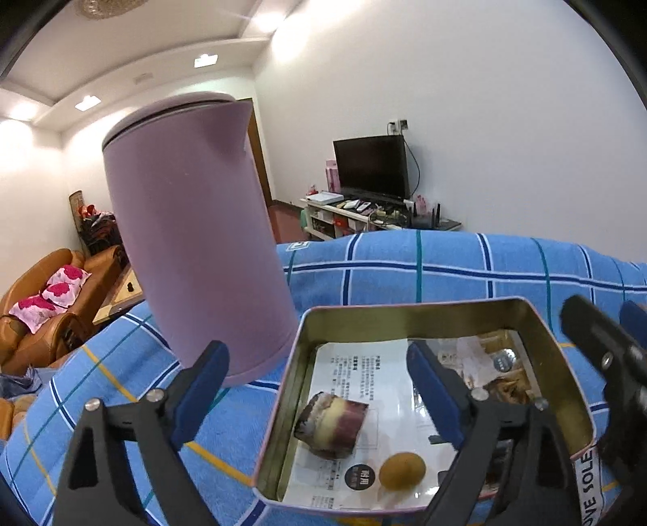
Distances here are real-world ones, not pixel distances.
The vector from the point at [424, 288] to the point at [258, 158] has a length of 4295 millimetres.
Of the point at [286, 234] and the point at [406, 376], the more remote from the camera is the point at [286, 234].
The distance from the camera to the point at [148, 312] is 267 millimetres.
